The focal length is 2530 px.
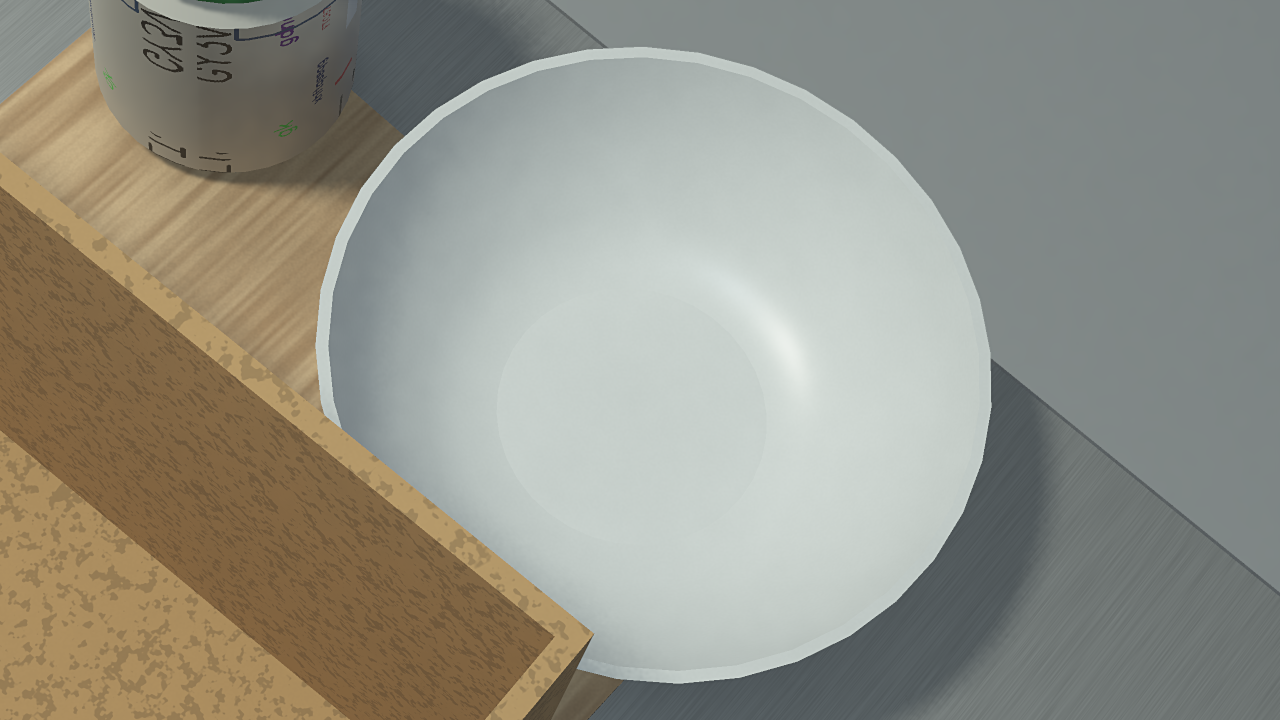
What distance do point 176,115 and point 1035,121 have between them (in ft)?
4.010

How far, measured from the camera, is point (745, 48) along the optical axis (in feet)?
5.811

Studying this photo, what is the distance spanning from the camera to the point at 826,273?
0.661 meters

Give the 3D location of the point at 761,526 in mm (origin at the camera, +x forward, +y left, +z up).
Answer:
(647, -31, -43)

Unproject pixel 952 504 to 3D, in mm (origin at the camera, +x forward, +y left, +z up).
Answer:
(610, -75, -35)

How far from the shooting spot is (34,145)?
661 millimetres

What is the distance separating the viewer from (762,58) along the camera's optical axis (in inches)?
69.70

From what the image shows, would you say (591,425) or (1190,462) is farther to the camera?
(1190,462)

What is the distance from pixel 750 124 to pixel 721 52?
3.689 ft

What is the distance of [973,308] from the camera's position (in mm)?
630

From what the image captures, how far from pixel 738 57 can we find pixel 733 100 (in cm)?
112.7

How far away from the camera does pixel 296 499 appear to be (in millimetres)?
503

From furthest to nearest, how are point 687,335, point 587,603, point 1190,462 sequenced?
point 1190,462 → point 687,335 → point 587,603

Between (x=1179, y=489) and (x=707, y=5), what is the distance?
467mm

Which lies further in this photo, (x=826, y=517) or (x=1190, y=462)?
(x=1190, y=462)

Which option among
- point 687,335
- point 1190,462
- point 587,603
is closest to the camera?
point 587,603

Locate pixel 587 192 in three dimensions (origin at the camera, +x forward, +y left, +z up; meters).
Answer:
(0.662, 0.014, 0.044)

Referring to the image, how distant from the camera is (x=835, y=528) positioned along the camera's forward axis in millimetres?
637

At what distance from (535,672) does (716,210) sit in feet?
0.768

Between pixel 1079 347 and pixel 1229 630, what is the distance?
1073 mm

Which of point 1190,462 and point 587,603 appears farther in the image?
point 1190,462

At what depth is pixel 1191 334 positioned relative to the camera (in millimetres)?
1741

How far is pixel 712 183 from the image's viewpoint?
0.664 metres
